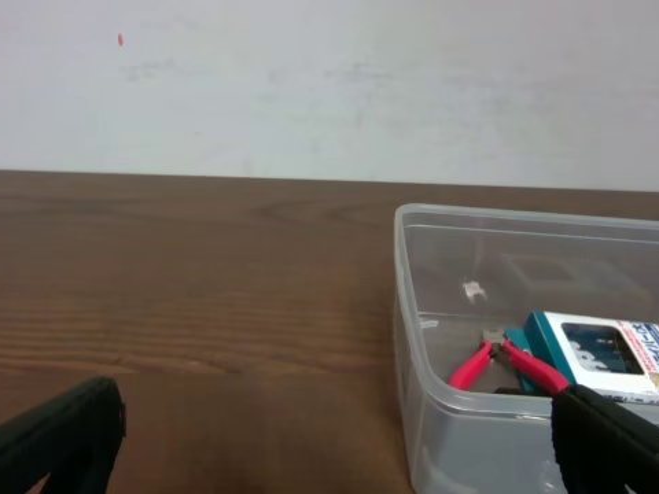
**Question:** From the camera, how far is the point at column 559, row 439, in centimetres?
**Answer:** The point at column 559, row 439 sits about 9.2 centimetres away.

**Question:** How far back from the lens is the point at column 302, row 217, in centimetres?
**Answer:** 51.5 centimetres from the camera.

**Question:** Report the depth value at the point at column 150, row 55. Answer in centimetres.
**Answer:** Depth: 51.9 centimetres.

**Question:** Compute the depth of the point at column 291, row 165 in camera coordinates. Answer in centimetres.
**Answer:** It's 59.6 centimetres away.

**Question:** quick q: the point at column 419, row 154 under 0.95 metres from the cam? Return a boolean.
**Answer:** true

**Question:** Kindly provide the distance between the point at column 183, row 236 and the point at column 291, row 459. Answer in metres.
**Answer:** 0.276 metres

